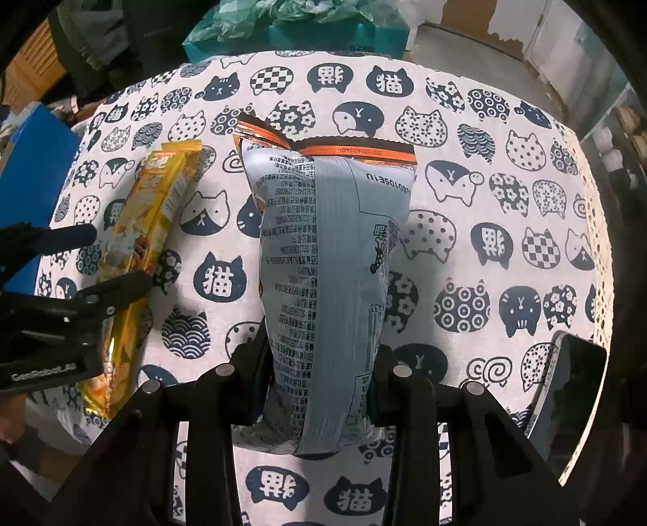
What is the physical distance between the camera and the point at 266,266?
7.4 centimetres

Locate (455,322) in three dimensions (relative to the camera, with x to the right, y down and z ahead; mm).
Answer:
(89, 38, 135)

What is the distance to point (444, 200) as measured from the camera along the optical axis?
0.154m

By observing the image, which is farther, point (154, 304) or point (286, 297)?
point (154, 304)

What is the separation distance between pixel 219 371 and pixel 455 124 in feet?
0.738

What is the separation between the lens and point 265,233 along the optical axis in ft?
0.243

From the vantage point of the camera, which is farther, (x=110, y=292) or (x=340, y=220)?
(x=110, y=292)

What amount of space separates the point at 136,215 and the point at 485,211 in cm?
24.7

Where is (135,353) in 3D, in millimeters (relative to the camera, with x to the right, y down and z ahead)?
(-134, 69, 144)

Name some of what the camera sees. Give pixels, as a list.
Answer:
- teal box (299,36)

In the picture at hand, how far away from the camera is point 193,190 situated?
6.86 inches

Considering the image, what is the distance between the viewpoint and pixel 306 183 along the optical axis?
0.230ft

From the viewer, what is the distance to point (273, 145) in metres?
0.079

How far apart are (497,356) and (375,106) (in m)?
0.206

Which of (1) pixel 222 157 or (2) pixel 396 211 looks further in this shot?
(1) pixel 222 157

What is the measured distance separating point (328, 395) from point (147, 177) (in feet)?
0.592

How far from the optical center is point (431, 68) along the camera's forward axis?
15.7cm

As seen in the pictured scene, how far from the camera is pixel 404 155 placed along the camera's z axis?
0.088 metres
